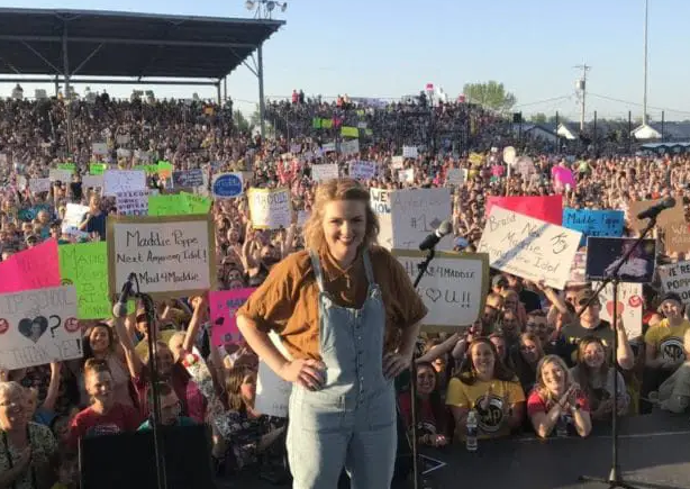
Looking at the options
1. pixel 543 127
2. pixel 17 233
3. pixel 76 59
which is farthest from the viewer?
pixel 543 127

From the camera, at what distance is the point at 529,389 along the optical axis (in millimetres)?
4746

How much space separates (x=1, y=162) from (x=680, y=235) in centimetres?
2092

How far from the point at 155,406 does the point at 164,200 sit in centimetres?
604

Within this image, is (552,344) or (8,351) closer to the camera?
(8,351)

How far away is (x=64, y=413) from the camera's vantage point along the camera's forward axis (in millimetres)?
4375

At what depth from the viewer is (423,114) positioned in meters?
41.4

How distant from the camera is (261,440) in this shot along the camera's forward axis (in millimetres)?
4108

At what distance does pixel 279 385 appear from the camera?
3.89 metres

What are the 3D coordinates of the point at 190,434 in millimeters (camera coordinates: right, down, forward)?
(-805, 989, 3790)

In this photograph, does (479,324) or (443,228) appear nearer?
(443,228)

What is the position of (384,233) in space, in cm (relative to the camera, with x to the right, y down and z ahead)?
(35, -10, 634)

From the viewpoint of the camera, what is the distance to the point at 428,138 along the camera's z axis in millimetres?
39806

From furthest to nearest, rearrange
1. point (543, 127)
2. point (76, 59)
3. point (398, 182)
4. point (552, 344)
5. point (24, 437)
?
point (543, 127)
point (76, 59)
point (398, 182)
point (552, 344)
point (24, 437)

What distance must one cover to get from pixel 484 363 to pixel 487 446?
19.4 inches

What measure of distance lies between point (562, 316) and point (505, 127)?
1484 inches

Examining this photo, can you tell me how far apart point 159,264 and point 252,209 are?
4.58 metres

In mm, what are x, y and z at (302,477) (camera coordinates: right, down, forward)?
(-141, 780, 2440)

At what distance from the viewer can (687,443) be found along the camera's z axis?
436 centimetres

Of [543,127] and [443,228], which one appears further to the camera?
[543,127]

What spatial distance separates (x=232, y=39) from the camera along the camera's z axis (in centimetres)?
3007

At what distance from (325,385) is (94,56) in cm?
3364

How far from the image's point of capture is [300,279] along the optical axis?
7.76 feet
